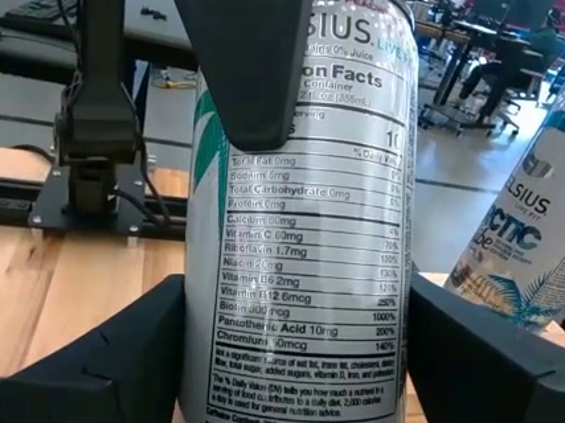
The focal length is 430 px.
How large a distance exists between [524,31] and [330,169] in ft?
14.931

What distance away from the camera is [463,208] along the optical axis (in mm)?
2863

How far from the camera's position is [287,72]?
0.083 meters

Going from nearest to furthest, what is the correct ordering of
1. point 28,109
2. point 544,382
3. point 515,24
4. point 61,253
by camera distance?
point 544,382
point 61,253
point 28,109
point 515,24

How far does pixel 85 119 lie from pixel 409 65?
401 mm

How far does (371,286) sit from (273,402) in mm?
28

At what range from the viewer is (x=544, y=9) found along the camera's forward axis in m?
3.688

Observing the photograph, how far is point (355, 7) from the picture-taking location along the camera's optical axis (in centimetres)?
8.8

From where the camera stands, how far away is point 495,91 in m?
4.157

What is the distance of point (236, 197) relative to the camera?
0.084 metres

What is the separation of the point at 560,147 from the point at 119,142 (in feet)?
1.274

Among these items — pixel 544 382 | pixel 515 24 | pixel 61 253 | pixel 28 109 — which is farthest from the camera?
pixel 515 24

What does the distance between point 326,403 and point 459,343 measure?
0.026 m

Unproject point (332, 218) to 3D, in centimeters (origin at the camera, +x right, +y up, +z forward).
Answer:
(0.9, -0.1, 8.2)

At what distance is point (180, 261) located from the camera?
509 mm

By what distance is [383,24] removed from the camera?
90mm

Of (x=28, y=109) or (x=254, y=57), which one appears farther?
(x=28, y=109)

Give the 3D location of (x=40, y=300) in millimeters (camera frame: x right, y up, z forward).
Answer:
(-237, -87, 403)

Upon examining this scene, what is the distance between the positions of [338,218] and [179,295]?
0.037 m

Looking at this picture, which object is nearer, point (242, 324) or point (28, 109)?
point (242, 324)

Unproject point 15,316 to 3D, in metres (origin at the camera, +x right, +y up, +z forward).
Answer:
(-0.248, -0.097, 0.380)

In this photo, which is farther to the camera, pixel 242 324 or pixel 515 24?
pixel 515 24

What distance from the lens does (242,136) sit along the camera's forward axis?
0.084 m
